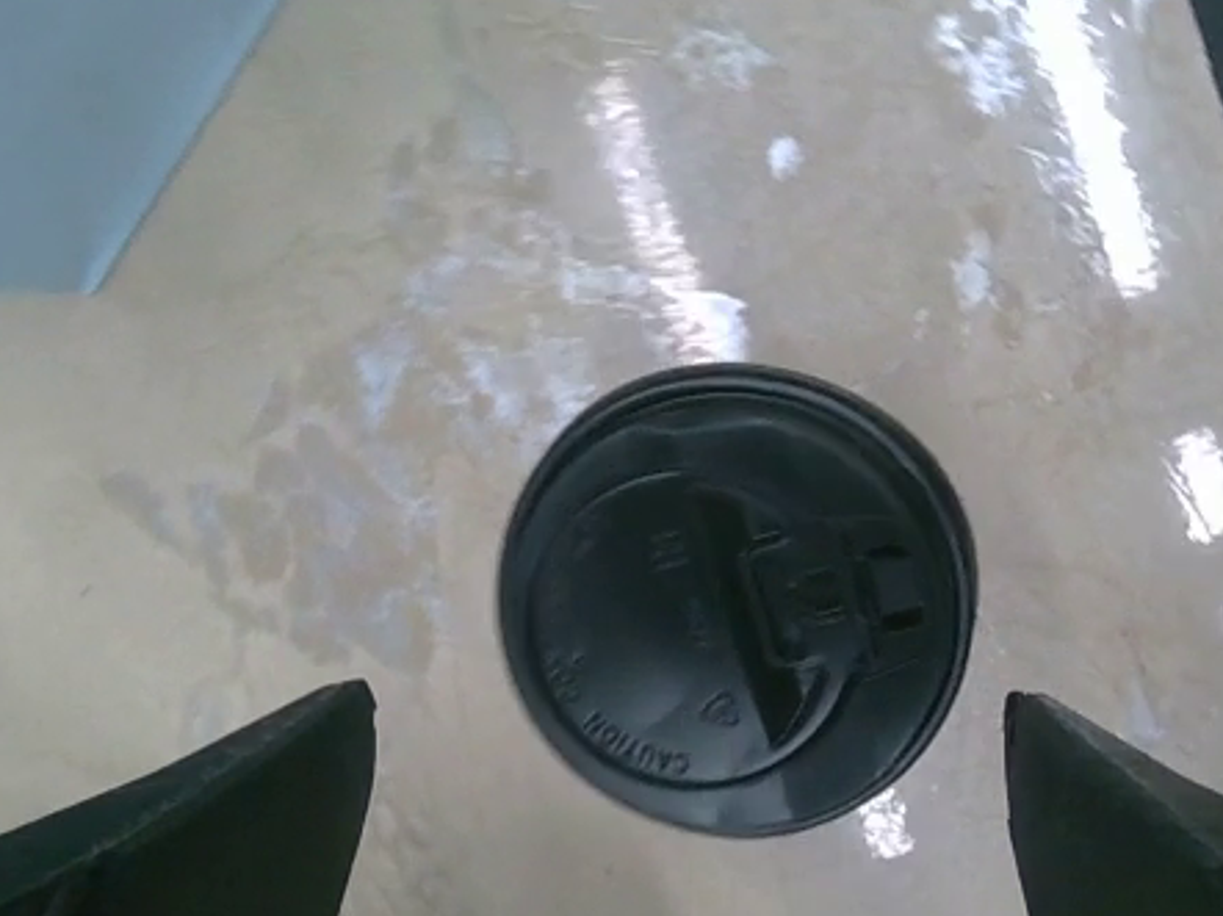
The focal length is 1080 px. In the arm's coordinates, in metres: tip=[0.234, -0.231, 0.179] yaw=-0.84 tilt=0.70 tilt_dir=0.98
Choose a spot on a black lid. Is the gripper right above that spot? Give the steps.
Black lid: at (737, 563)
Going straight down, the gripper lands at: (745, 639)
Error right in the image ≈ -0.001 m
Error up in the image ≈ 0.014 m
Image right, in the arm's axes = (cos(yaw), sin(yaw)) = (cos(-0.84), sin(-0.84)) = (0.667, -0.745)
Image up, in the arm's axes = (-sin(yaw), cos(yaw)) = (0.745, 0.667)
Move = error right × image right + error up × image up = -0.001 × (0.667, -0.745) + 0.014 × (0.745, 0.667) = (0.010, 0.010) m
Goal = tip + move = (0.234, -0.231) + (0.010, 0.010) = (0.244, -0.221) m
Distance to move = √(0.010² + 0.010²) = 0.014 m
Lined up (within 0.02 m)? 0.014 < 0.02, so yes
